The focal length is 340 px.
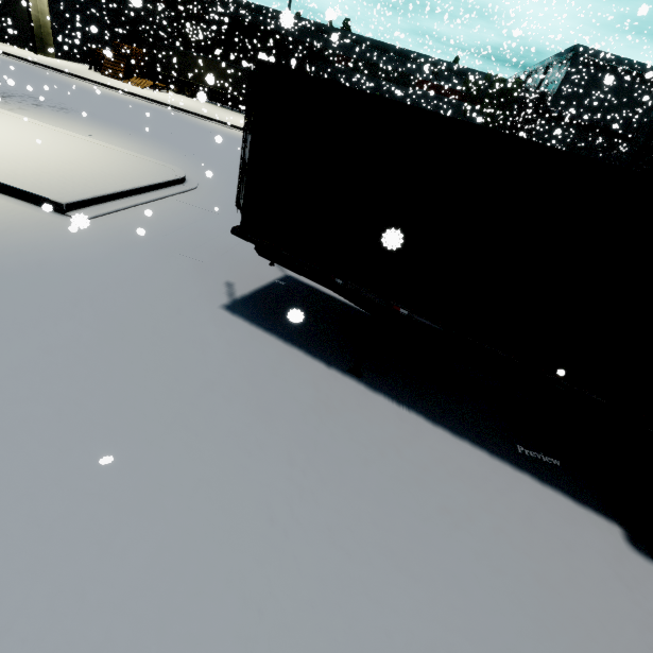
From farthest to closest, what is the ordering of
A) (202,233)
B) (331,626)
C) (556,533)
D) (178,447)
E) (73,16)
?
(73,16) > (202,233) > (556,533) > (178,447) > (331,626)

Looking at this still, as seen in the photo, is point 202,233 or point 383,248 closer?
point 383,248

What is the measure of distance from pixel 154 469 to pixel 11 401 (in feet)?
5.73

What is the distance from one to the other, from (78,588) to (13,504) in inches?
37.9

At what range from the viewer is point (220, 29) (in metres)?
36.6

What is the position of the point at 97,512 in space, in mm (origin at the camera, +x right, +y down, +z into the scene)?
(-2013, 1631, 2993)

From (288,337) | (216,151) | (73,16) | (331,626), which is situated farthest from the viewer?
(73,16)

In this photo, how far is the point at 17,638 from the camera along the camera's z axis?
2.28 meters

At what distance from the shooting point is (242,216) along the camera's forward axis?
514cm

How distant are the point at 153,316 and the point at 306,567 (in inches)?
162

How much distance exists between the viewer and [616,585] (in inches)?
143

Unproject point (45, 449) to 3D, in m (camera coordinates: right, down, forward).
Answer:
(-2.72, 1.19, 3.29)

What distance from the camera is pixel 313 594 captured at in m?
2.89

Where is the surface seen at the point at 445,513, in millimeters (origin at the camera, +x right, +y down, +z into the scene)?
(1335, 2106, 3825)

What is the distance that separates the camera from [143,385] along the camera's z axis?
4.20m

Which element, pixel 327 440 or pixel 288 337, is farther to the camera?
pixel 288 337

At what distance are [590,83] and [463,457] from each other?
56410mm

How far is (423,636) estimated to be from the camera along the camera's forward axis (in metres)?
2.84

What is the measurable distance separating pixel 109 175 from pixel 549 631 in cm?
1225

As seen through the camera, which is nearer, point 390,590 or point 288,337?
point 390,590

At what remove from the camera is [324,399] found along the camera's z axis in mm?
4805

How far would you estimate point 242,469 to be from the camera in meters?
3.65

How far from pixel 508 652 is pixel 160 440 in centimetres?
377
